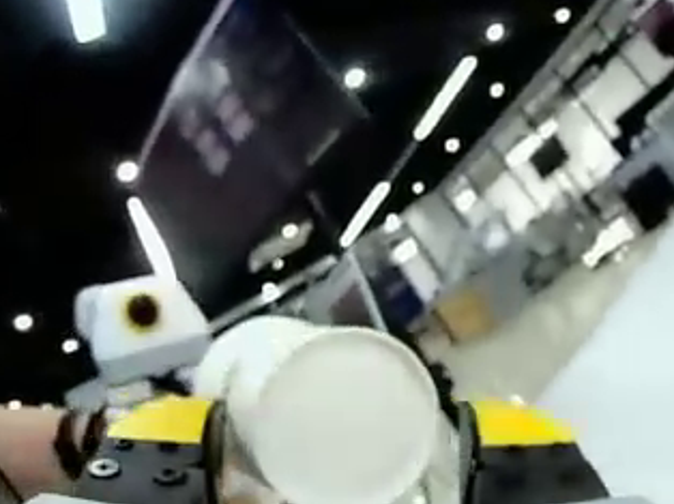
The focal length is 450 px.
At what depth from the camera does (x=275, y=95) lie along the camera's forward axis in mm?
672

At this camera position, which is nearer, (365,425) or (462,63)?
(365,425)

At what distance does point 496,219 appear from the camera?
562.5cm

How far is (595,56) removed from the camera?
4.821 metres

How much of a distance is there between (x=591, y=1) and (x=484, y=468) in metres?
6.087

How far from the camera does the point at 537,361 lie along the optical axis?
11.115 ft

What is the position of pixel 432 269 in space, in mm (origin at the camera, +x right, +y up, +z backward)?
(1268, -240, -5982)

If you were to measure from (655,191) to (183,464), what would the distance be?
15.357 ft

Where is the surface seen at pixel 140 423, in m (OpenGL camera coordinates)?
(-0.041, -0.037, -0.085)

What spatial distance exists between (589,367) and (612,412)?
0.197 m

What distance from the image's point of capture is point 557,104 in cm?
532.1

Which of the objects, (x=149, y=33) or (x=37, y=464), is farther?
(x=149, y=33)

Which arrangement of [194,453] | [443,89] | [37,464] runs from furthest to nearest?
[443,89] → [37,464] → [194,453]

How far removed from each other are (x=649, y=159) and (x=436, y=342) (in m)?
3.551

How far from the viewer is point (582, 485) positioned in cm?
6.8

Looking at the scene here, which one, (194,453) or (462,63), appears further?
(462,63)

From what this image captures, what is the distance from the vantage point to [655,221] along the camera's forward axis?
3.685m

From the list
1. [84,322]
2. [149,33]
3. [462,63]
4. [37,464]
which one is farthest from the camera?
[462,63]

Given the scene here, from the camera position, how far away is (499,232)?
5.604 meters

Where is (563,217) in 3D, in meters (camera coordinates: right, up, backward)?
(2.858, 0.378, -5.252)

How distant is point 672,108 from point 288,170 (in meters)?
1.862

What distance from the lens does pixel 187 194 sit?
88.9 cm

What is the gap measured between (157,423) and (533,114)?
635.5cm
